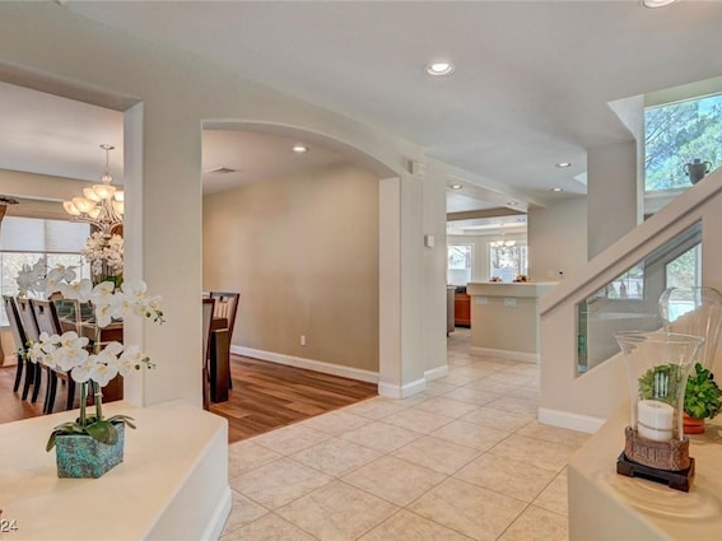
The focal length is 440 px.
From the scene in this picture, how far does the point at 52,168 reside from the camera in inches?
210

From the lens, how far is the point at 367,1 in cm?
208

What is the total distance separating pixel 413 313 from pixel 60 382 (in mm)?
3722

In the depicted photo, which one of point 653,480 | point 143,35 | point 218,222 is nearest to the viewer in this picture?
point 653,480

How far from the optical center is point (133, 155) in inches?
94.1

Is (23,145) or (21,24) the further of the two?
(23,145)

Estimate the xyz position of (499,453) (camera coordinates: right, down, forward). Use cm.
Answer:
(92, 122, 292)

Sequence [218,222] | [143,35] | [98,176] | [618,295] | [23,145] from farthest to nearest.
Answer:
[218,222], [98,176], [23,145], [618,295], [143,35]

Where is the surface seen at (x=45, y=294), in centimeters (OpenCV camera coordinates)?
(-116, 9, 157)

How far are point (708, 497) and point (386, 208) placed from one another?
339cm

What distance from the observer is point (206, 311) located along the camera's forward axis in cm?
390

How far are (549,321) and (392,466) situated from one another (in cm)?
176

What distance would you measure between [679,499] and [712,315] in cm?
130

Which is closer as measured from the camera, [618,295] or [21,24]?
[21,24]

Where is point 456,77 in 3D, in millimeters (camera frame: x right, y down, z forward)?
(631, -1281, 2894)

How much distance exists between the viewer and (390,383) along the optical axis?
428cm

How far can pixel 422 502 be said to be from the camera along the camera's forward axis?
2299 mm

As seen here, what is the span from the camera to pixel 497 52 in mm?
2575

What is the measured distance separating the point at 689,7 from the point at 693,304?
1.50 metres

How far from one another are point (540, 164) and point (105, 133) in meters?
4.78

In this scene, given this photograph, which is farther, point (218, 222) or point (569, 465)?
point (218, 222)

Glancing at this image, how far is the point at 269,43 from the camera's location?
2459 millimetres

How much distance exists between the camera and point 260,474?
8.56 ft
